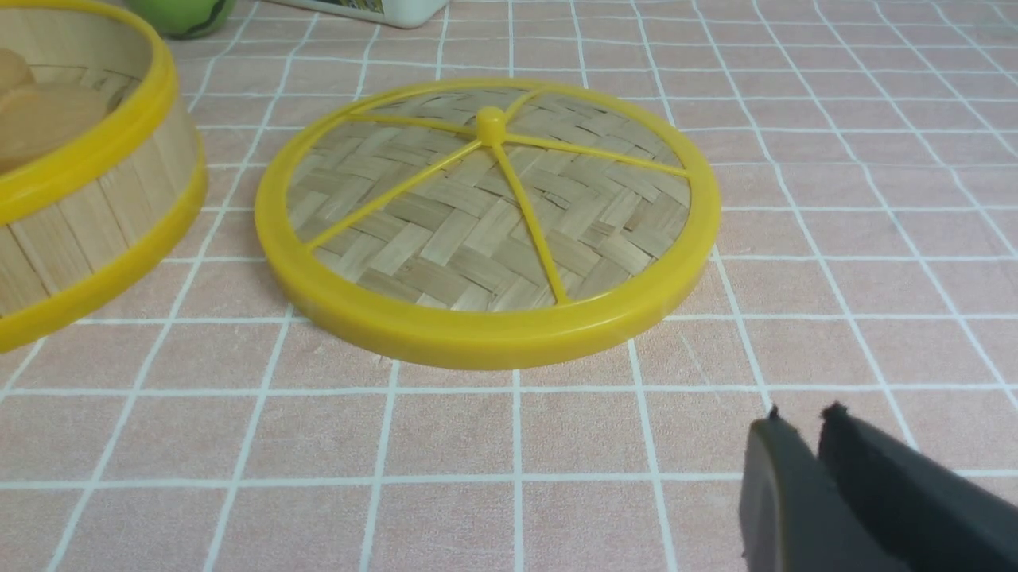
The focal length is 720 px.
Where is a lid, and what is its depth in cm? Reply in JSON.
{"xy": [489, 241], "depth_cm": 31.0}
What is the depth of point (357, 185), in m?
0.34
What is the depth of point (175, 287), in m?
0.33
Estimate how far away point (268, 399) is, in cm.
27.9
